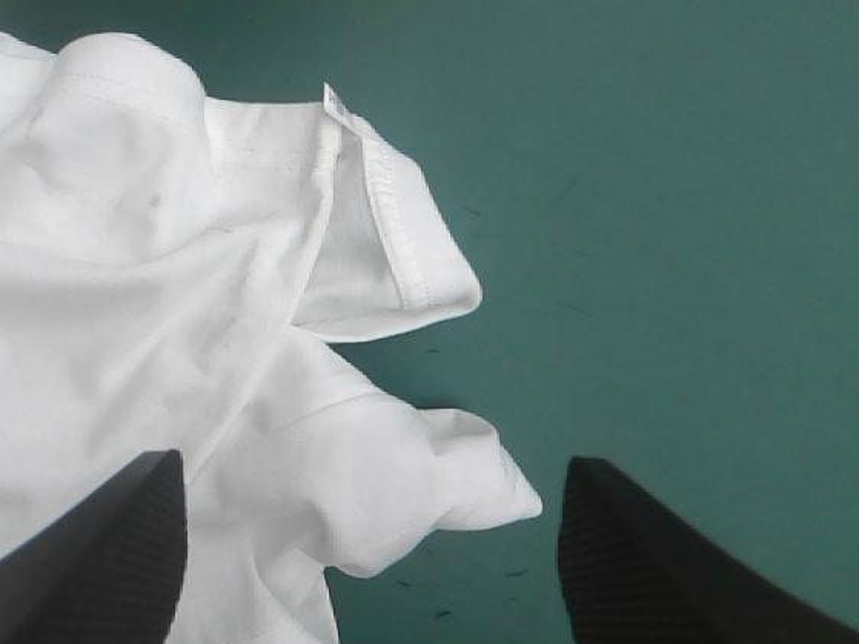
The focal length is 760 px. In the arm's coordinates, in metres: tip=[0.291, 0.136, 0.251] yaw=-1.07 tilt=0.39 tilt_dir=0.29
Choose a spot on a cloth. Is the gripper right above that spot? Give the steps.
Cloth: pixel (126, 258)
Going straight down, the gripper lands at: (334, 415)
Error right in the image ~ -0.068 m
Error up in the image ~ 0.049 m
Image right, in the arm's axes = (cos(yaw), sin(yaw)) = (cos(-1.07), sin(-1.07)) = (0.480, -0.877)
Image up, in the arm's axes = (-sin(yaw), cos(yaw)) = (0.877, 0.480)
Move = error right * image right + error up * image up = -0.068 * (0.480, -0.877) + 0.049 * (0.877, 0.480) = (0.010, 0.083) m
New position = tip + move = (0.291, 0.136) + (0.010, 0.083) = (0.301, 0.219) m
Distance to move = sqrt(0.010**2 + 0.083**2) = 0.084 m
Lined up (within 0.02 m)? 0.084 >= 0.02, so no
